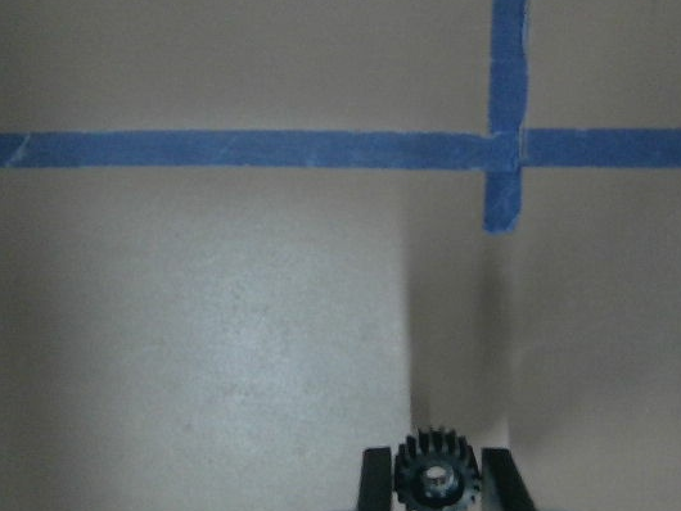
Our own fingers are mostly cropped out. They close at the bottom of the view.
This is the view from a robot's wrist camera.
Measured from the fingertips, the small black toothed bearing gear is 1.3cm away.
